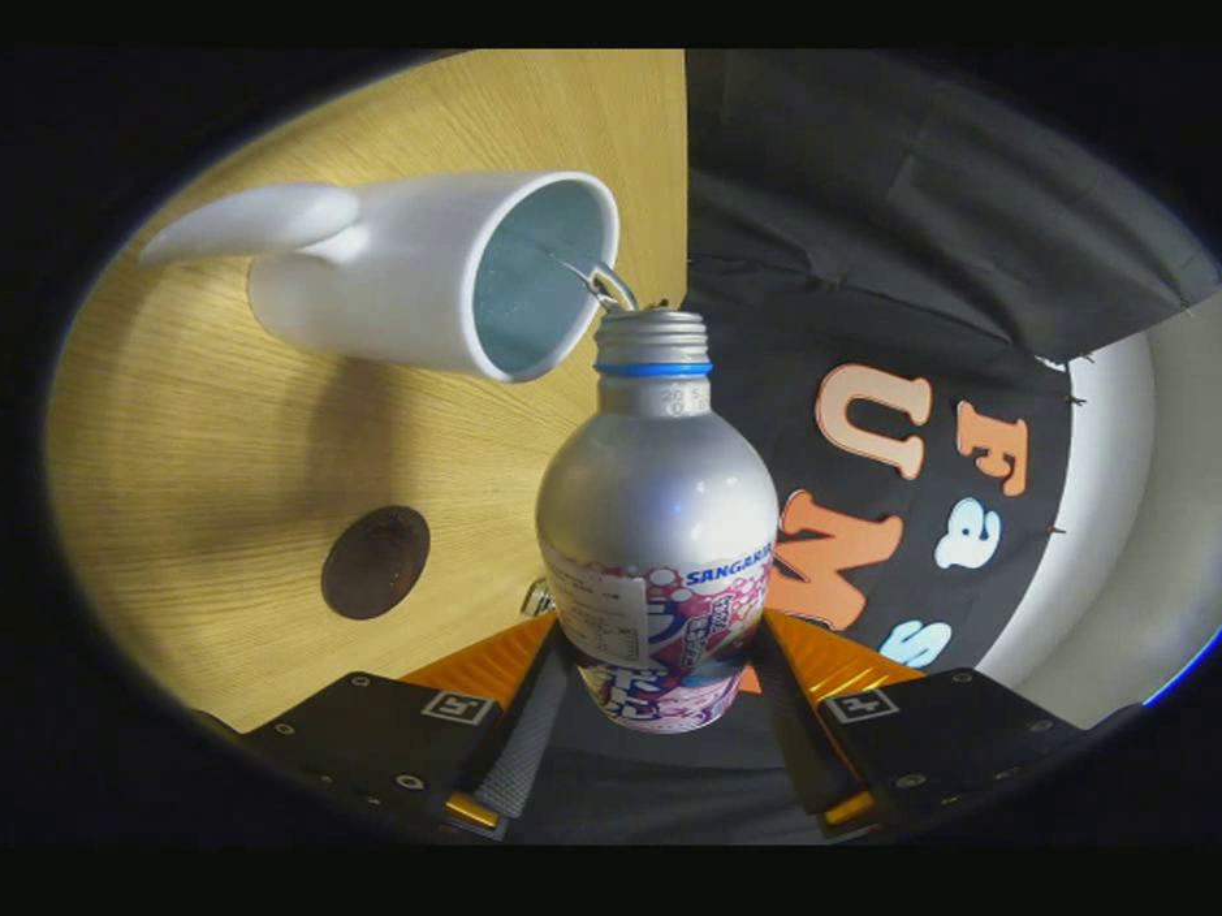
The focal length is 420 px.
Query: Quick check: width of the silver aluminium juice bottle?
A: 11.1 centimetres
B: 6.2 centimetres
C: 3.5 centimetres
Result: B: 6.2 centimetres
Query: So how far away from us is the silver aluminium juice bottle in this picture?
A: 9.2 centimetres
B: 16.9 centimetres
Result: A: 9.2 centimetres
